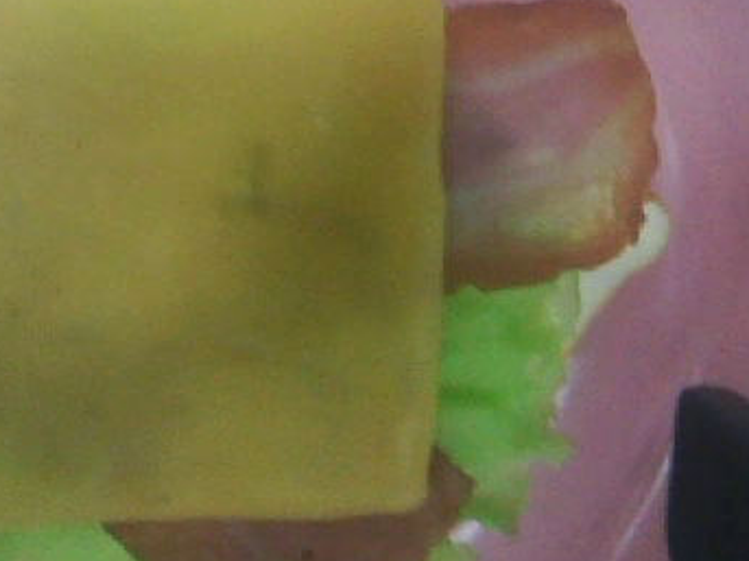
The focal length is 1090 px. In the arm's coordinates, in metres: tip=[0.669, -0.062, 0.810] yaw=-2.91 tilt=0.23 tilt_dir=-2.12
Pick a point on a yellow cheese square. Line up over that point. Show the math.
Yellow cheese square: at (116, 225)
Where the gripper would land: (228, 381)
Offset right in the image ≈ -0.014 m
Offset up in the image ≈ 0.022 m
Image right, in the arm's axes = (cos(yaw), sin(yaw)) = (cos(-2.91), sin(-2.91)) = (-0.973, -0.230)
Image up, in the arm's axes = (-sin(yaw), cos(yaw)) = (0.230, -0.973)
Move = offset right × image right + offset up × image up = -0.014 × (-0.973, -0.230) + 0.022 × (0.230, -0.973) = (0.019, -0.018) m
Target = tip + move = (0.669, -0.062) + (0.019, -0.018) = (0.688, -0.080) m
Distance to move = √(0.019² + (-0.018)²) = 0.026 m
Already lined up (within 0.02 m)? 0.026 ≥ 0.02, so no
